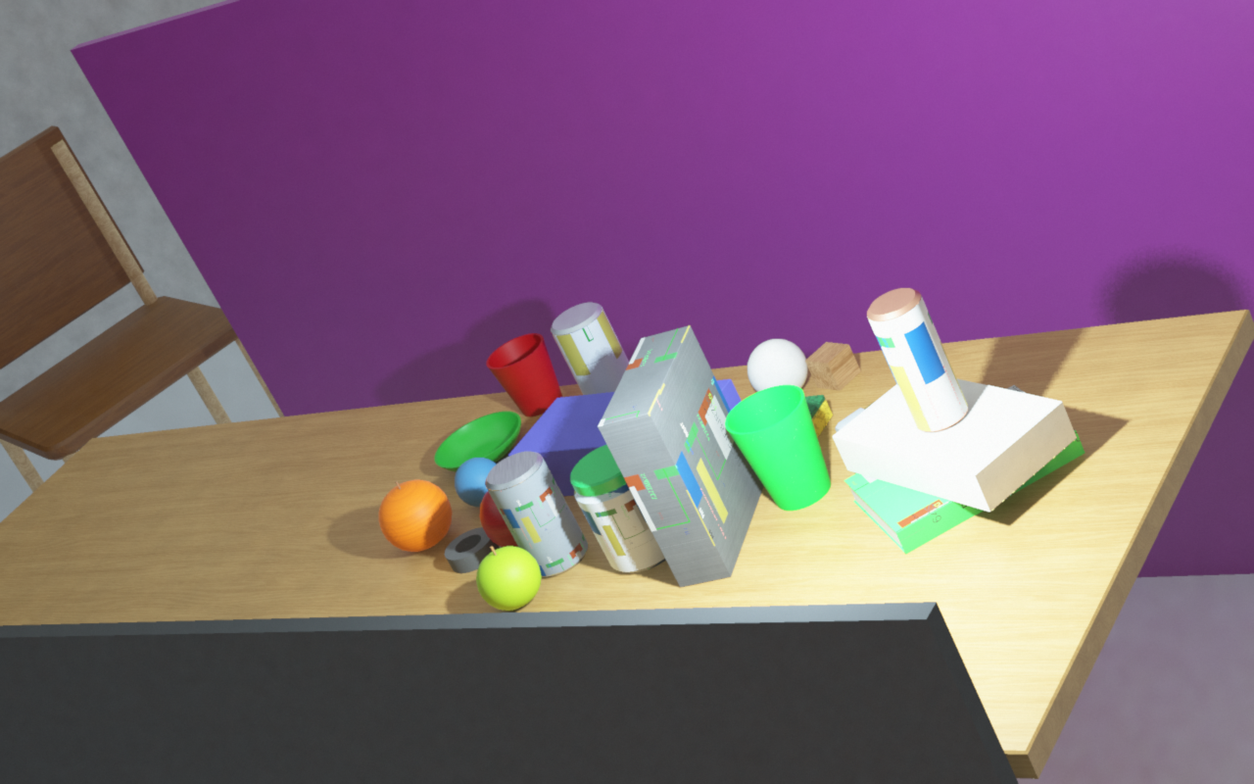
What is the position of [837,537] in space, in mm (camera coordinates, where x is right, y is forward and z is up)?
(203, 2054, -141)

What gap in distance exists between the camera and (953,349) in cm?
227.8

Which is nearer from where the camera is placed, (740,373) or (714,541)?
(714,541)

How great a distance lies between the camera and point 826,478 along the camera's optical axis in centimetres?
213.2

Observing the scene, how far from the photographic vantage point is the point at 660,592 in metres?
2.108

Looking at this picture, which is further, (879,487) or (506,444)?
(506,444)

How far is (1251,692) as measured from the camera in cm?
254.4

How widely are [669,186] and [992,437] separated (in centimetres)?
97.4

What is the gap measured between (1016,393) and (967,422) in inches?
2.18

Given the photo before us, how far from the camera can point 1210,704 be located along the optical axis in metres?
2.558

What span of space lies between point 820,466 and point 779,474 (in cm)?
4.6

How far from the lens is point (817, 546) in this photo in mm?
2055

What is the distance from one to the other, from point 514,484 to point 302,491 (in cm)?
60.5

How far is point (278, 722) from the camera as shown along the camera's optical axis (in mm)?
2062

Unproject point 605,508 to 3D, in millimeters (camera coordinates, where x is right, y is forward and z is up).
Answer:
(-21, 2119, -116)

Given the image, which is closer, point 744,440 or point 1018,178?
point 744,440

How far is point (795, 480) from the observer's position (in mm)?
2109
